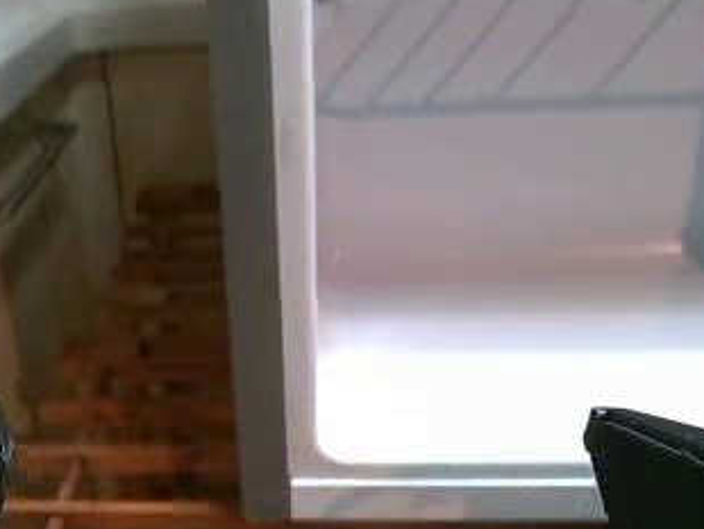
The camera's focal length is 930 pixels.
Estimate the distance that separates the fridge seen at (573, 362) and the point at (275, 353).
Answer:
About 17.7cm.
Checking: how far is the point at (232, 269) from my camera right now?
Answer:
About 36.7cm.
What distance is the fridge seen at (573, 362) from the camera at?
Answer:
About 48.7cm.
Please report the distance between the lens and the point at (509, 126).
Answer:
About 54.6cm.
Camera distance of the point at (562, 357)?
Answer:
About 49.0cm.
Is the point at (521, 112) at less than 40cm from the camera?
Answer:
No.
